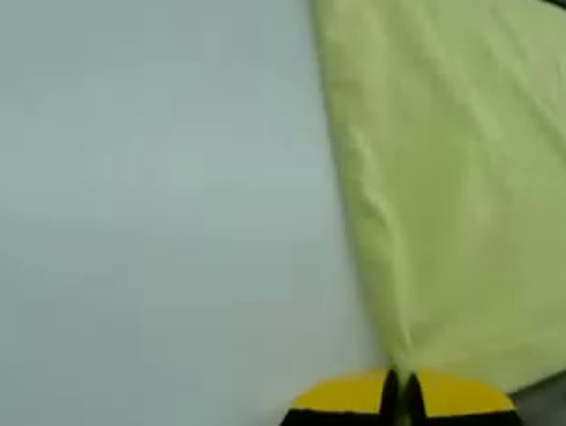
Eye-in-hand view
A string stretched from the point at 115,162 to the point at 426,319 would measure 0.118m.
A string stretched from the point at 478,49 to the point at 368,359 would measure 0.154m.
A string stretched from the point at 531,252 to the point at 394,353 would measure 0.081m.
The point at 426,319 is at a depth of 0.128m.
The difference in camera distance, the point at 531,252 minus the point at 368,359, is 0.026m.
